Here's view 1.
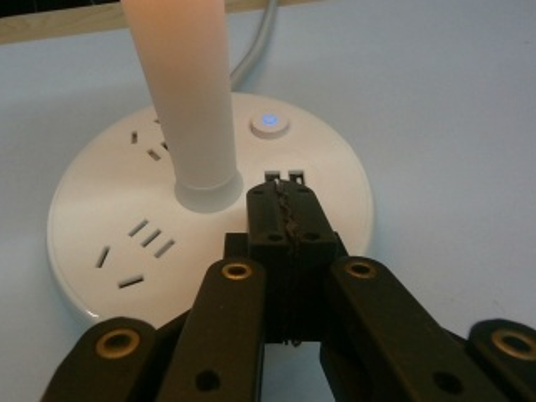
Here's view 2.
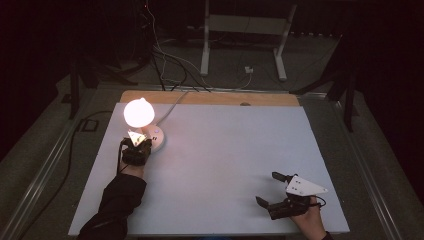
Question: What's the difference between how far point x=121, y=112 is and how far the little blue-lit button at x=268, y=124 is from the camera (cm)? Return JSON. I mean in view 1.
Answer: {"result_cm": 5.3}

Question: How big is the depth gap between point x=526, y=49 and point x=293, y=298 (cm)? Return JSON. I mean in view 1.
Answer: {"result_cm": 16.1}

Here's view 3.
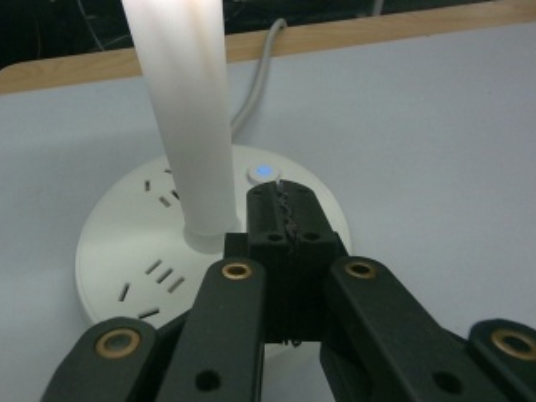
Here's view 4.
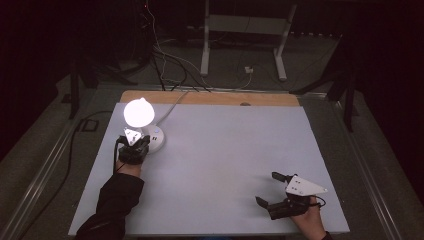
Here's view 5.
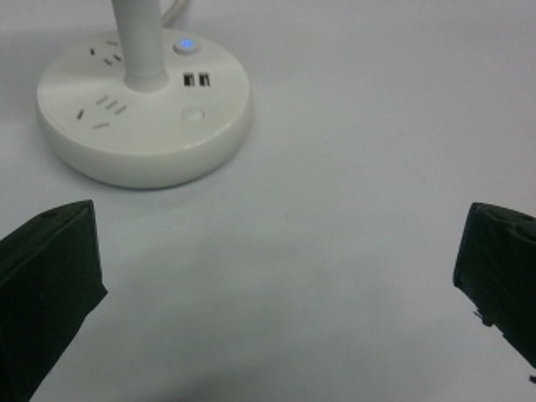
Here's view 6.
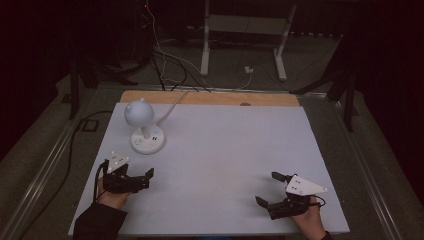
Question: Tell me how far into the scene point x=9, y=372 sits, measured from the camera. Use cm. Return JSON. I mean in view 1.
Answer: {"result_cm": 11.7}

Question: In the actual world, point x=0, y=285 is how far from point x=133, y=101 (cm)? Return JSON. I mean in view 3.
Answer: {"result_cm": 15.7}

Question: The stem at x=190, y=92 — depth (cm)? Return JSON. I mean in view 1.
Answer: {"result_cm": 8.9}

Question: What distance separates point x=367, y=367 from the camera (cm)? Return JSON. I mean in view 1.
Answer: {"result_cm": 5.9}

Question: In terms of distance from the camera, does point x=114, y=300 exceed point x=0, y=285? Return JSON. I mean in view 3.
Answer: {"result": false}

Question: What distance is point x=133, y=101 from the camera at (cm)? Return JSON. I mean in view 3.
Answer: {"result_cm": 26.7}

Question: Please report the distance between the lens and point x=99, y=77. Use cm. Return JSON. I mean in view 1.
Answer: {"result_cm": 22.2}

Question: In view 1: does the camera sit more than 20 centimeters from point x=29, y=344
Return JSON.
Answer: {"result": false}

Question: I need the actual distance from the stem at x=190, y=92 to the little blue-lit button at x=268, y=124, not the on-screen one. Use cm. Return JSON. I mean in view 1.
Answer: {"result_cm": 6.2}

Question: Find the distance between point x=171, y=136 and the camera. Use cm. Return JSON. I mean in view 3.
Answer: {"result_cm": 10.7}

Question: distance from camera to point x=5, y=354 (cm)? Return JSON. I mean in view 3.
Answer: {"result_cm": 14.4}

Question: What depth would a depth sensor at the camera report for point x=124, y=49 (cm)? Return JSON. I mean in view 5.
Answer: {"result_cm": 17.6}

